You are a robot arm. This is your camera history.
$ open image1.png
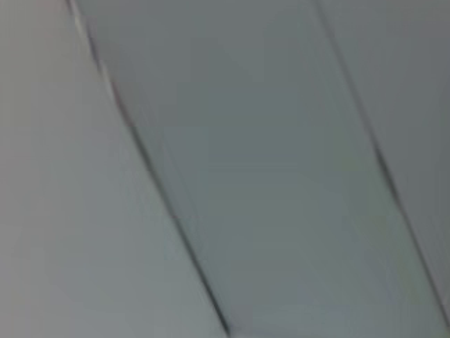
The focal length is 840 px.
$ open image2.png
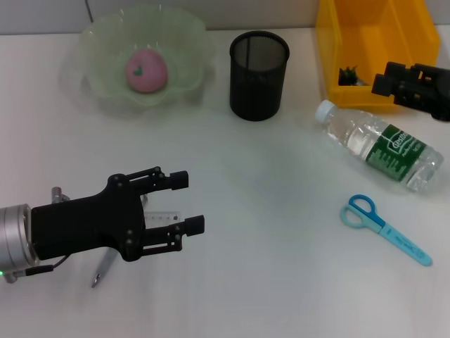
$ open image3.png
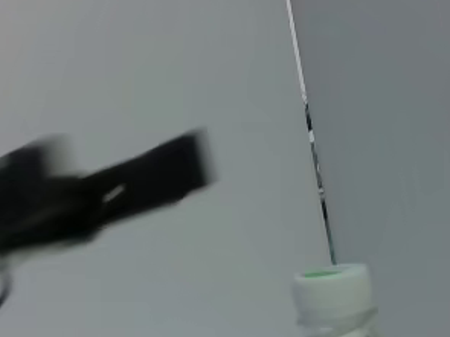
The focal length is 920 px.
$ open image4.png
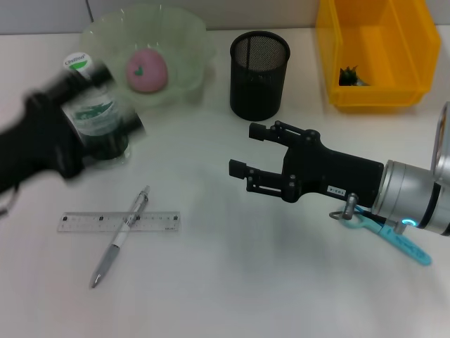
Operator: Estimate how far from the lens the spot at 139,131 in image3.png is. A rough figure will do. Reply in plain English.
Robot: The depth is 835mm.
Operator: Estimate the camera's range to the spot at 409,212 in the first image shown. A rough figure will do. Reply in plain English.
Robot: Maybe 646mm.
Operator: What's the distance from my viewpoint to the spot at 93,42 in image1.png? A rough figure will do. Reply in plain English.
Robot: Its depth is about 961mm.
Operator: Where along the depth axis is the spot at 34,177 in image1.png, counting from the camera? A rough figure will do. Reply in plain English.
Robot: I'd say 939mm.
